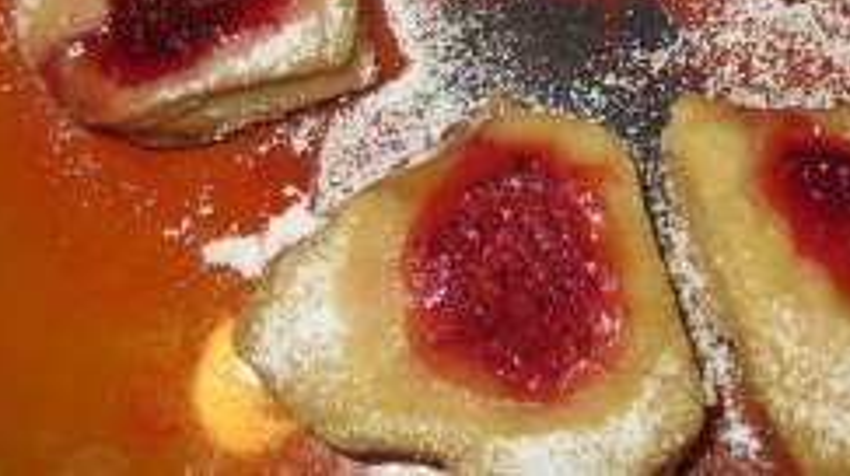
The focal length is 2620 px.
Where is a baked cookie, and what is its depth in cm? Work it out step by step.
Location: (487, 313)
Opposite edges: (243, 316), (676, 309)
Span in pixels = √((676 − 243)² + (316 − 309)²) = 433 px
True span ≈ 6.8 cm
Depth = focal length × true span / span in pixels = 2620 × 6.8 / 433 = 41.1 cm
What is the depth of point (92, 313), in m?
0.414
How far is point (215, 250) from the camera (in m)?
0.419
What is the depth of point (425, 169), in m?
0.419
